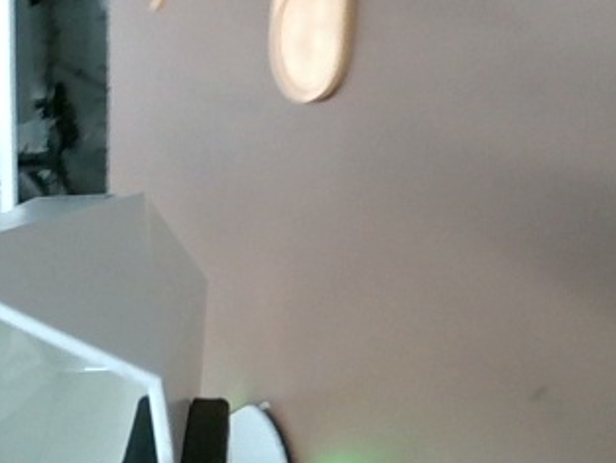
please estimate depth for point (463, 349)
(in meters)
0.706 m.
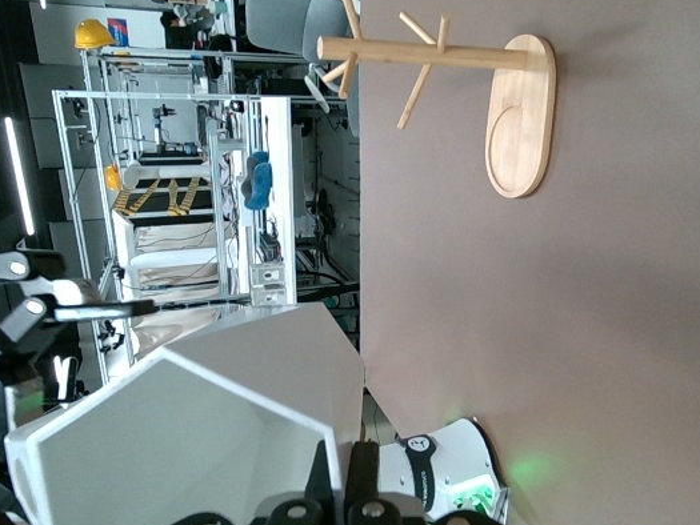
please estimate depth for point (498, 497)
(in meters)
0.857 m.
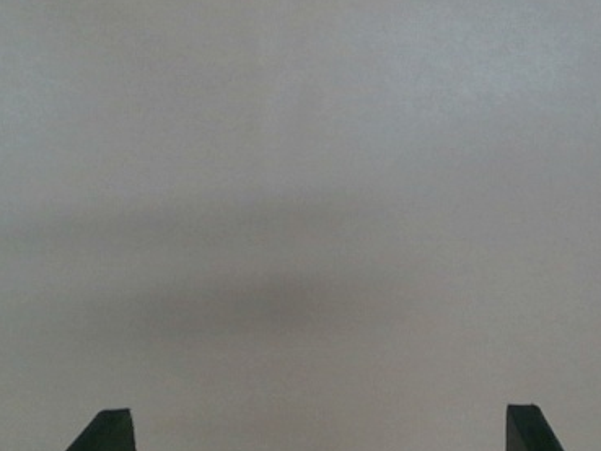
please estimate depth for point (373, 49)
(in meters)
0.589 m.
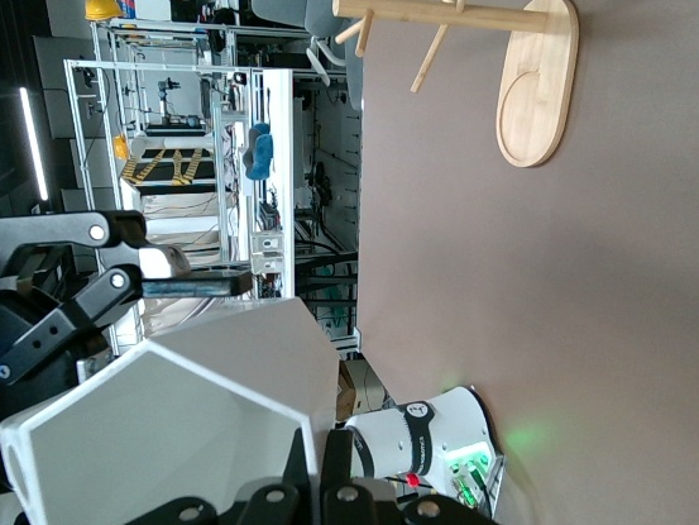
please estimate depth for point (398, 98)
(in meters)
1.147 m.
